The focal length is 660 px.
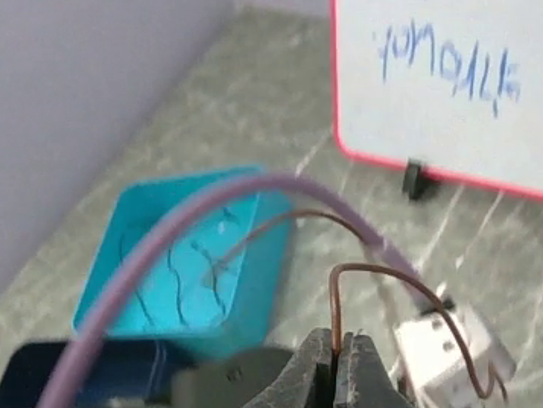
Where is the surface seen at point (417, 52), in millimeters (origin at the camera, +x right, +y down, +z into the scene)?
(130, -133, 583)

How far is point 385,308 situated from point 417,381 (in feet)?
0.92

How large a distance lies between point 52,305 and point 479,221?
1.613 feet

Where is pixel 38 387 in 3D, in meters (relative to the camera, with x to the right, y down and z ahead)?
(-0.231, 0.186, 0.688)

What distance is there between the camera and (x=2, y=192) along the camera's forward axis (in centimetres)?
83.4

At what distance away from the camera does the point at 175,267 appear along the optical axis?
725 millimetres

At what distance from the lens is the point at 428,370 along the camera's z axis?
297 mm

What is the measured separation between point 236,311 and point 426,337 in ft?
0.97

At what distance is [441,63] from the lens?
0.57 m

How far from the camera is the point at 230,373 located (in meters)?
0.29

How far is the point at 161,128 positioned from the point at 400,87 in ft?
1.26

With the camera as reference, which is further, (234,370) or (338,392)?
(234,370)

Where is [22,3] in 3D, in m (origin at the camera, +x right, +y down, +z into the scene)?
(-0.272, -0.219, 0.801)

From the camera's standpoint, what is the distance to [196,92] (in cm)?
90.1

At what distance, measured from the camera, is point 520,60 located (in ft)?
1.69

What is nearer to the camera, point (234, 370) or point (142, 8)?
point (234, 370)

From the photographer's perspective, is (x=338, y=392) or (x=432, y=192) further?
(x=432, y=192)

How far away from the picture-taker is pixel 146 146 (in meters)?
0.88

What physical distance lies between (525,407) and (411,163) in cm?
24.3

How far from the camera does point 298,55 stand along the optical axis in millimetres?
849

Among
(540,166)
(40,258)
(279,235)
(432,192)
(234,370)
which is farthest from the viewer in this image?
(40,258)

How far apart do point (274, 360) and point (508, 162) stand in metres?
0.34

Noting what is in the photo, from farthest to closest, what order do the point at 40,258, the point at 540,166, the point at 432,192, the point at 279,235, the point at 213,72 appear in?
the point at 213,72
the point at 40,258
the point at 279,235
the point at 432,192
the point at 540,166
